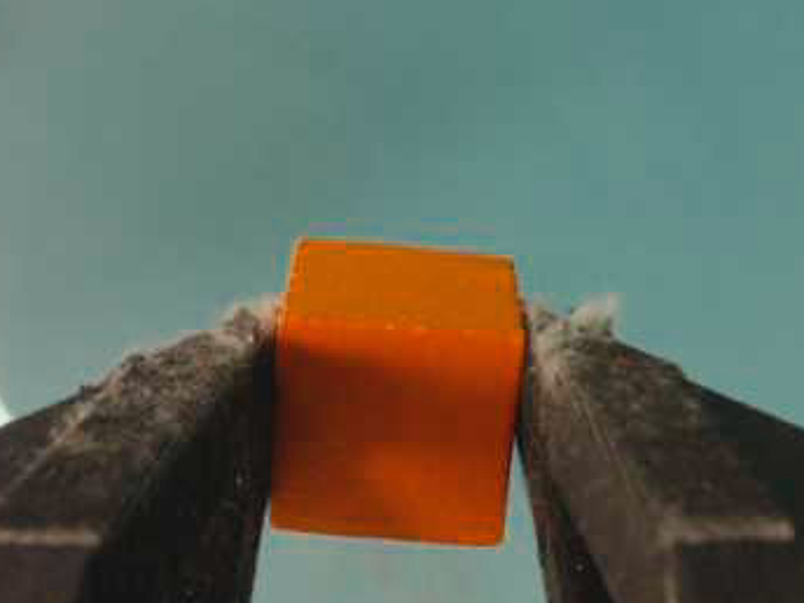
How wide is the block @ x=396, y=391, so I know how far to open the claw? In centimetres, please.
2.3cm.
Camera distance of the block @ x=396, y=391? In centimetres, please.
14.1cm.
